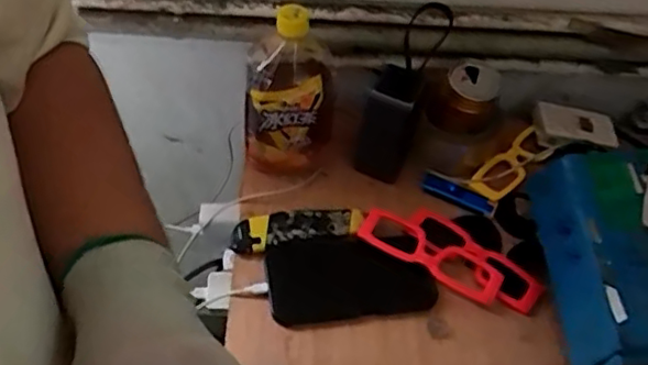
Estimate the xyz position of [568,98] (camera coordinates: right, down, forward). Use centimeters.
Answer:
(30.3, -10.5, 85.2)

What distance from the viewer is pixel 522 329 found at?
0.677 m

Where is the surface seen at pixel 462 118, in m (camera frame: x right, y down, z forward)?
(0.149, -0.070, 0.733)

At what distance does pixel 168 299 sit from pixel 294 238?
42.1 centimetres

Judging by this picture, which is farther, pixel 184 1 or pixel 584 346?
pixel 184 1

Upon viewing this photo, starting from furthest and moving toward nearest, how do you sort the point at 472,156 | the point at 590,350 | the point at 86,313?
1. the point at 472,156
2. the point at 590,350
3. the point at 86,313

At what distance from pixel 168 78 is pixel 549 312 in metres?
0.522

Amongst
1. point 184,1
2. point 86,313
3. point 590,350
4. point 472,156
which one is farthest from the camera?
point 472,156

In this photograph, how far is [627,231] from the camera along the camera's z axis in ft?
2.026

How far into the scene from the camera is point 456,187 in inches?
30.18

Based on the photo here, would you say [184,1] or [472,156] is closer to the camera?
[184,1]

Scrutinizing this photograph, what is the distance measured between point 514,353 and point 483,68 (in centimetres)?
29.9

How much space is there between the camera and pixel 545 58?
0.783m

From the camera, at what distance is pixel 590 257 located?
24.09 inches

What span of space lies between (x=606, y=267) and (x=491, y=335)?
0.134m

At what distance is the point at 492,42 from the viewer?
76.4 centimetres

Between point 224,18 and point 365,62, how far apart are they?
0.169 metres

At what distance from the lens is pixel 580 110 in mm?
834

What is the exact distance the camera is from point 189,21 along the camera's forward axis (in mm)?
723

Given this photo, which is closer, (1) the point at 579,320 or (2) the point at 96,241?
(2) the point at 96,241

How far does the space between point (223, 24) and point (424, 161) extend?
0.279 meters

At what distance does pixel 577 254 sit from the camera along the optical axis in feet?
2.056

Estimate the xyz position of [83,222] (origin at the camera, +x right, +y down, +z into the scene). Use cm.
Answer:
(-10.7, 1.8, 29.1)
